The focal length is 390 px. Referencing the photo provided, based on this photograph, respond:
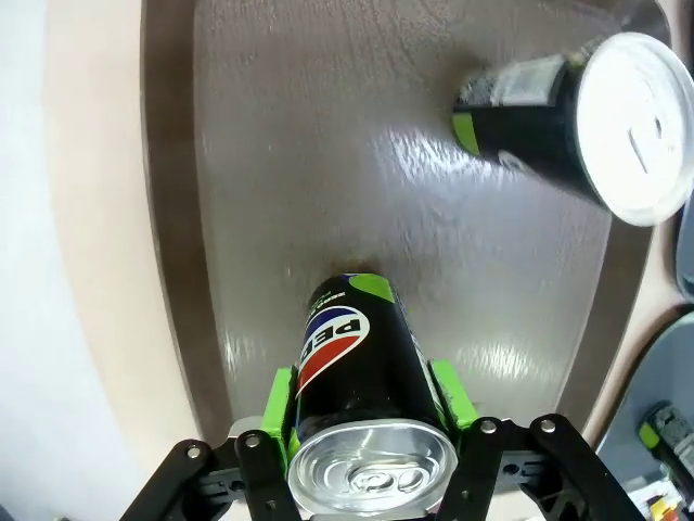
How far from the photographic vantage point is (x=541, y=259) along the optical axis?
0.730 ft

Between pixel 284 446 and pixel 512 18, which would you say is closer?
pixel 284 446

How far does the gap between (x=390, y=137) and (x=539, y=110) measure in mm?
104

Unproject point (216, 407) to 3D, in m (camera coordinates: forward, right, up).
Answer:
(0.249, -0.095, -0.088)

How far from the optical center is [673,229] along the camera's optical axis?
0.717 ft

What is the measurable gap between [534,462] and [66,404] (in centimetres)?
35.1

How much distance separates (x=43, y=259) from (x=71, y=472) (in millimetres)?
267

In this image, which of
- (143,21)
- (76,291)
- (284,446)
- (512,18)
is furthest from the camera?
(76,291)

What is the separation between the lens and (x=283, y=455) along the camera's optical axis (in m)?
0.098

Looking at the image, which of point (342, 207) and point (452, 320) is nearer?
point (342, 207)

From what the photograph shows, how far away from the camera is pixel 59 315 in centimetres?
22.7

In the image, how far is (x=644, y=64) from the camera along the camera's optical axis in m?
0.072

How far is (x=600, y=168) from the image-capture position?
83 mm

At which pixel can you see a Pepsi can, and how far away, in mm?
[352, 348], 129 mm

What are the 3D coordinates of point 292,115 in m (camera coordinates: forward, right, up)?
(0.183, -0.031, 0.083)

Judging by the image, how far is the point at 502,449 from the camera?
0.088 meters

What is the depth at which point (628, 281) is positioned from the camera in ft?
0.700

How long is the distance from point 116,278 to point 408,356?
19.2cm
